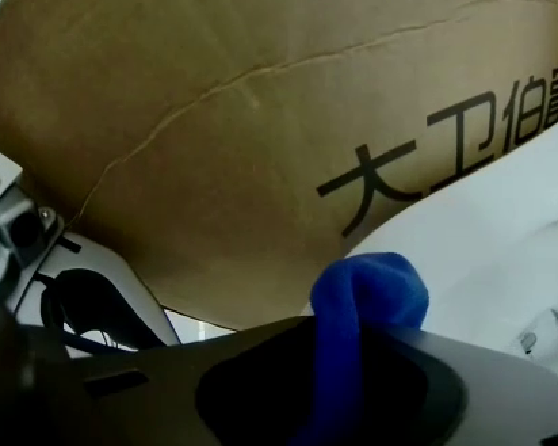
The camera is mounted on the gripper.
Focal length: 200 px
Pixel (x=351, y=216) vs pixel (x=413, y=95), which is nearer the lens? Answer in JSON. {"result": "pixel (x=413, y=95)"}
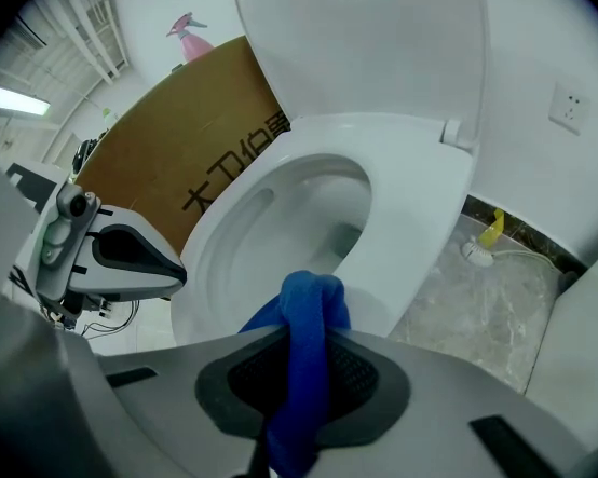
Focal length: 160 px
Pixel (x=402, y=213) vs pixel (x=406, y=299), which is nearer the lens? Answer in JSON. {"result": "pixel (x=406, y=299)"}
